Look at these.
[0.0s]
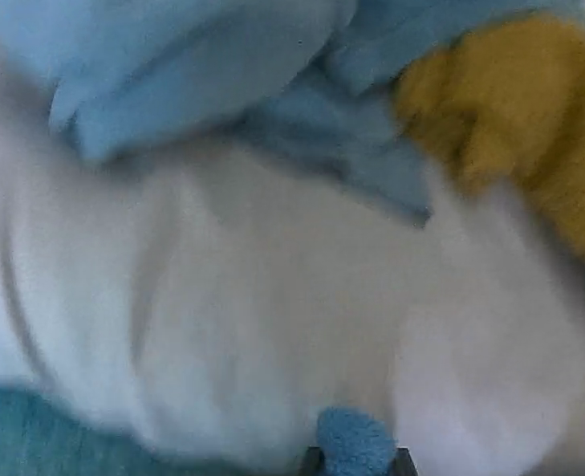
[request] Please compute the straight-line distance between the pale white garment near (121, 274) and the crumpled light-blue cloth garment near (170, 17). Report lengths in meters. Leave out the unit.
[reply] 0.076
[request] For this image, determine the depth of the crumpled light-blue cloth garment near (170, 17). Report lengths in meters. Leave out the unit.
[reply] 0.164
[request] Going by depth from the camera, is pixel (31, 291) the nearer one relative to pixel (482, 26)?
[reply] yep
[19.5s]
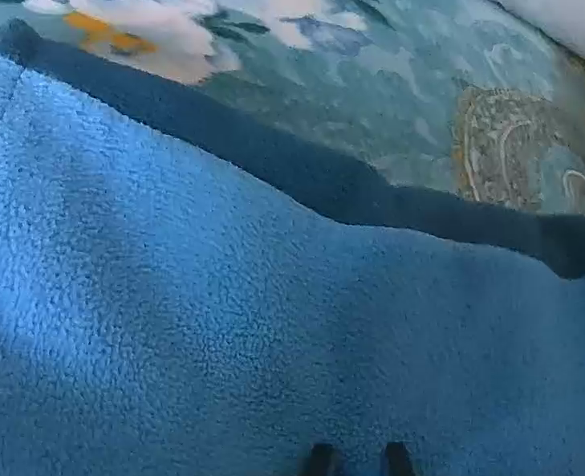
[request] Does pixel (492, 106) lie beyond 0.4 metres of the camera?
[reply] nope
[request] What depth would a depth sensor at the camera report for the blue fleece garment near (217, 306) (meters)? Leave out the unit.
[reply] 0.143
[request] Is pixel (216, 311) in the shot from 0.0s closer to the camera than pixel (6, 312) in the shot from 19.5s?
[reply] nope
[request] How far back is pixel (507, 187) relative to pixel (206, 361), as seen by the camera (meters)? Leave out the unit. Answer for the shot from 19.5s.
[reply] 0.144
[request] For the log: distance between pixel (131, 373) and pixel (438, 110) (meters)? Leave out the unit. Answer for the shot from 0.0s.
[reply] 0.191
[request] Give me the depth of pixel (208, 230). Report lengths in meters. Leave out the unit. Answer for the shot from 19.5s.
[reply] 0.150
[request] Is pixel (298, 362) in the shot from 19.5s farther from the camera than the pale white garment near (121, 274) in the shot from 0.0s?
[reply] nope
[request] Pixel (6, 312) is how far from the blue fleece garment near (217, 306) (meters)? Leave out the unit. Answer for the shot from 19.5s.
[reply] 0.051
